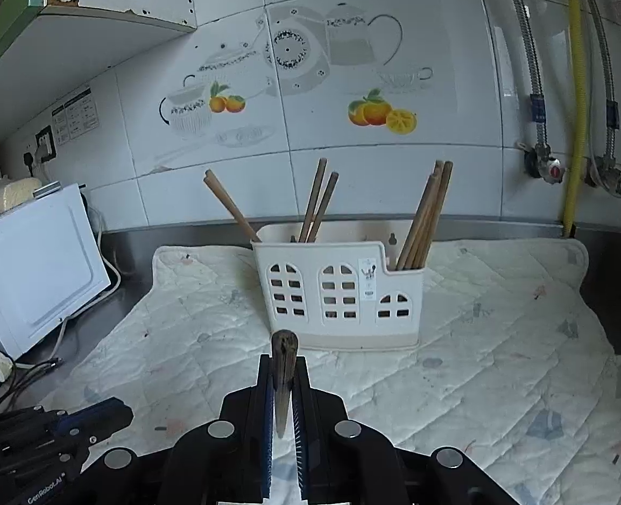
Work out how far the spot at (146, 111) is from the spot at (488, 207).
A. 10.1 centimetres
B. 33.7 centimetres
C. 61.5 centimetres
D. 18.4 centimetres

C

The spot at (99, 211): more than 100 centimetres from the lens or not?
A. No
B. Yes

A

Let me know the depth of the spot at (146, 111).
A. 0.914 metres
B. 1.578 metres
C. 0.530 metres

C

